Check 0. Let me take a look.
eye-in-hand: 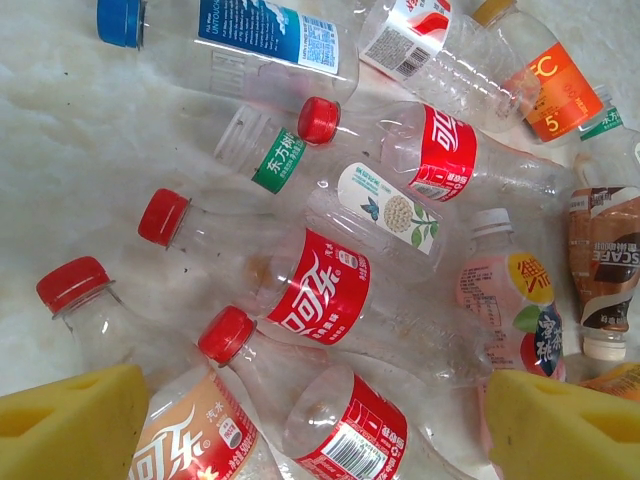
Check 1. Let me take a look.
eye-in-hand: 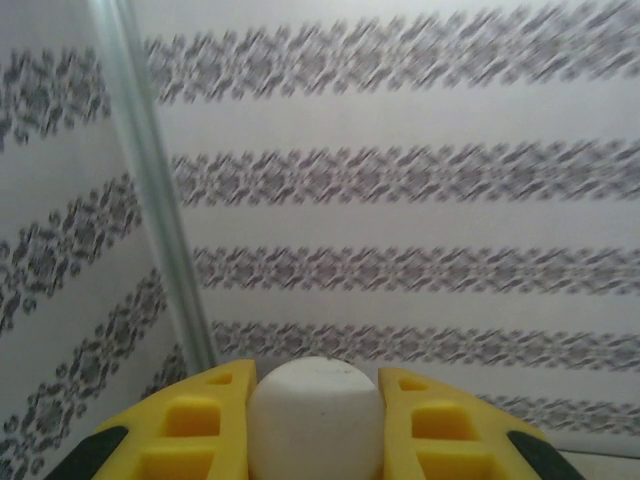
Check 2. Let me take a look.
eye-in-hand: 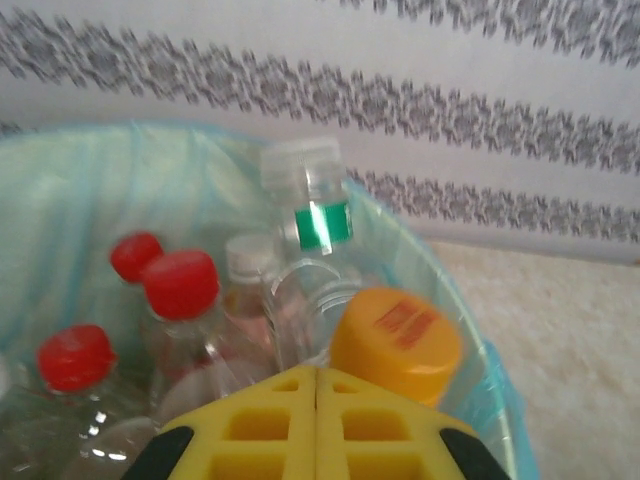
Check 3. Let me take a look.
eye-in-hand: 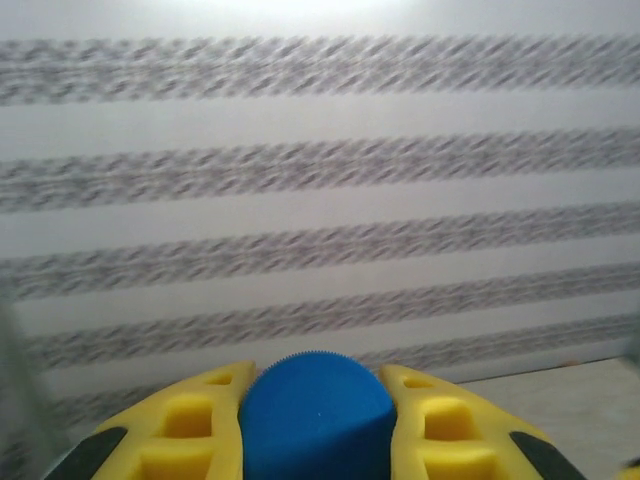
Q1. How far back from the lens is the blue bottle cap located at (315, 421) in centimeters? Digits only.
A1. 6.8

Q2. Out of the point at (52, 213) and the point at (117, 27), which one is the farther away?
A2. point at (52, 213)

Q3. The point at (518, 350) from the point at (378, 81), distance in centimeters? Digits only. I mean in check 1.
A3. 43.3

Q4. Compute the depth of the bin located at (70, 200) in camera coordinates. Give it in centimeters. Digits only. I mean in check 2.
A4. 21.0

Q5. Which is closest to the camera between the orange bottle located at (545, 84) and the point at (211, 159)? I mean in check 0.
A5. point at (211, 159)

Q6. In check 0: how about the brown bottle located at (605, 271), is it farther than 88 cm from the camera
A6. no

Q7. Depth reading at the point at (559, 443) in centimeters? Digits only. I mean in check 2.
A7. 45.9

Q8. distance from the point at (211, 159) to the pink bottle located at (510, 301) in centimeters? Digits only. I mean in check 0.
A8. 23.3

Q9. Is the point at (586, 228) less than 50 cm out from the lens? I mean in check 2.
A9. no

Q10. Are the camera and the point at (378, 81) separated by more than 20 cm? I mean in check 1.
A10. yes

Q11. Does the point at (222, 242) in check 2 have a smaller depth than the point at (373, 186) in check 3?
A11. yes

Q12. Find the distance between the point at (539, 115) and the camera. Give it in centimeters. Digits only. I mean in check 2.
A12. 48.3

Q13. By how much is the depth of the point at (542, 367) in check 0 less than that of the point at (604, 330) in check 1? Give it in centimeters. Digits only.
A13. 26.1

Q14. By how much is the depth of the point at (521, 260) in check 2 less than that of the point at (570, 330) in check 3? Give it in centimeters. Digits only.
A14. 18.7

